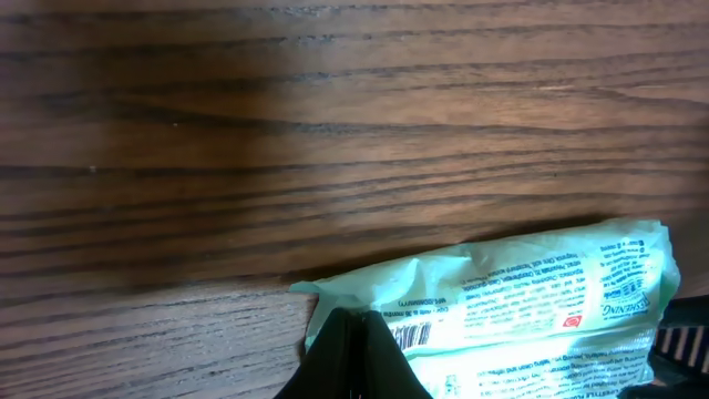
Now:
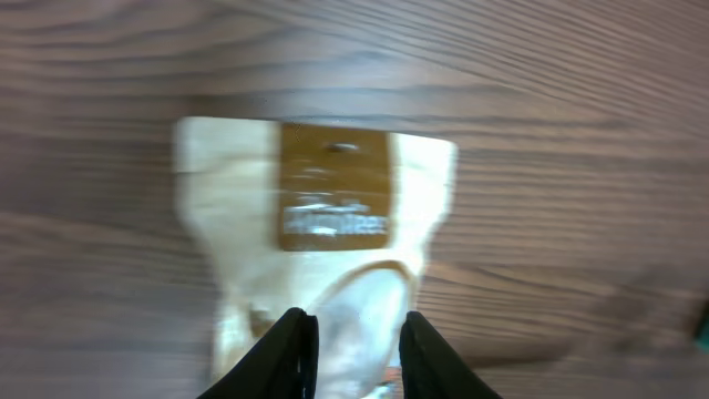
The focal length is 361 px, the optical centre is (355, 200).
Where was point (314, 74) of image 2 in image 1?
out of view
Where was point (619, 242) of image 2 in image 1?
out of view
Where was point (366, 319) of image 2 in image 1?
out of view
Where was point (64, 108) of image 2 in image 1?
out of view
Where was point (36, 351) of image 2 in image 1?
out of view
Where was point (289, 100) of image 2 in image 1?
out of view
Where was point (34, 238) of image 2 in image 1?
out of view
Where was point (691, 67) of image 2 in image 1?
out of view
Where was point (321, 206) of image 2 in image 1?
out of view
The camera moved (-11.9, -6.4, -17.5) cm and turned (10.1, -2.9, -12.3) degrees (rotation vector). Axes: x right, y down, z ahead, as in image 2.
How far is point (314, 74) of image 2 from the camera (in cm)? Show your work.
In image 1: out of view, so can't triangulate
Depth: about 20.2 cm
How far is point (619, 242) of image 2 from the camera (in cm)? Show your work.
In image 1: out of view, so can't triangulate
Depth: about 28.1 cm
